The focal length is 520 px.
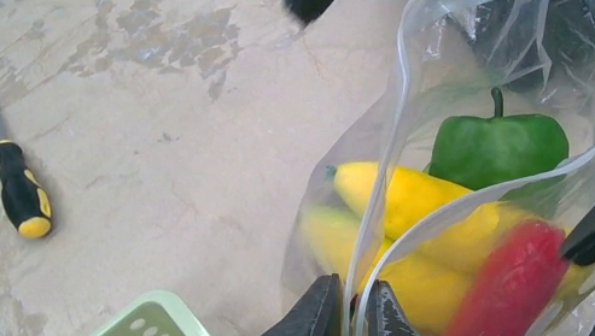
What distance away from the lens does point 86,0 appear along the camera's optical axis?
60.1 centimetres

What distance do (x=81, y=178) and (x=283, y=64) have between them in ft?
0.659

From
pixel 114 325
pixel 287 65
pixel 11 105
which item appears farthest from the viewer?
pixel 11 105

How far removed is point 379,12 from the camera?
0.511 metres

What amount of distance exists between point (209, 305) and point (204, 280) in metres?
0.021

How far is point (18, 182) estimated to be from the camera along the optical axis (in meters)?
0.451

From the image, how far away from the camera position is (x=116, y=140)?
490 millimetres

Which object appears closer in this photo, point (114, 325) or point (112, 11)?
point (114, 325)

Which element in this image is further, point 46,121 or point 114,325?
point 46,121

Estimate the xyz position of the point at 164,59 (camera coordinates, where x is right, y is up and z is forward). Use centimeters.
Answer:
(-12.4, 10.3, 53.2)

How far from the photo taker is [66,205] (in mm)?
463

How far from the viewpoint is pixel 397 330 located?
98 millimetres

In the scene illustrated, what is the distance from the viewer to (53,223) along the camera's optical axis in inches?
17.96

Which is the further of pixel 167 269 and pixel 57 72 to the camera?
pixel 57 72

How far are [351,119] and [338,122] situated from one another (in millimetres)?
12

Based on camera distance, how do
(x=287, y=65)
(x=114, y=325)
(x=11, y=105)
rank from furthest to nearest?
1. (x=11, y=105)
2. (x=287, y=65)
3. (x=114, y=325)

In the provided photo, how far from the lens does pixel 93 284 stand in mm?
418

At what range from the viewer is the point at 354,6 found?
522 mm

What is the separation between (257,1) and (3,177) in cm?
28.0

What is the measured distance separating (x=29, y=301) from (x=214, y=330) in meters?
0.149

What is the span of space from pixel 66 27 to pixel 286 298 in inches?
15.38

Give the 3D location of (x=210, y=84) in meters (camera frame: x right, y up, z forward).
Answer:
(-0.077, 0.075, 0.503)

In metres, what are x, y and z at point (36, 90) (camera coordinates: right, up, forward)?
(-0.243, 0.072, 0.543)
